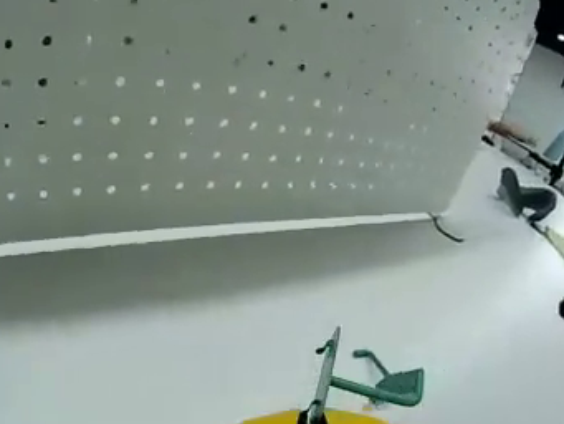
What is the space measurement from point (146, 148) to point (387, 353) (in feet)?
0.750

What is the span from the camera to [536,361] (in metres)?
0.264

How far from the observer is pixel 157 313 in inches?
8.40

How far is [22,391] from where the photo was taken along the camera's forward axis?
133mm

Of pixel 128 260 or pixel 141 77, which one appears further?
pixel 128 260

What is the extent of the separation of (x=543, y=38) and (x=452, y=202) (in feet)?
18.180

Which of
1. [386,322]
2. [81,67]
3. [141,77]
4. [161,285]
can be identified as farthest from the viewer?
[386,322]

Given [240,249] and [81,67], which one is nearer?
[81,67]

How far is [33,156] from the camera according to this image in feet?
0.610

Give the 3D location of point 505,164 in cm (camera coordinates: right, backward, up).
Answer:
(97.8, -131.4, 23.2)

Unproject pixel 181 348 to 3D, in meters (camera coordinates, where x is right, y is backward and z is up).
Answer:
(-0.063, -0.196, -0.082)

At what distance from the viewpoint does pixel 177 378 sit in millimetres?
178

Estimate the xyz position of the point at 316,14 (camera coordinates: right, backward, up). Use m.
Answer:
(0.023, -0.225, 0.145)

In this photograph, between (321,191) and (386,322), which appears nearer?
(386,322)

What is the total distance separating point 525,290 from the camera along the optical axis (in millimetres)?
386

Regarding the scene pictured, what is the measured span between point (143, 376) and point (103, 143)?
0.148 meters

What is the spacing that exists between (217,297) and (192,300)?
0.018m

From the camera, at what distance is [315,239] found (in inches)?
13.47

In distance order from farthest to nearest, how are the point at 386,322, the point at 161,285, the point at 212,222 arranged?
the point at 212,222 → the point at 386,322 → the point at 161,285

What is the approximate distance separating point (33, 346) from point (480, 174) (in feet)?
3.420

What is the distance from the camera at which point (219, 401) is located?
6.77 inches

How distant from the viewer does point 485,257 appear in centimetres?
42.9

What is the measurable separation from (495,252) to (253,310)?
0.405m
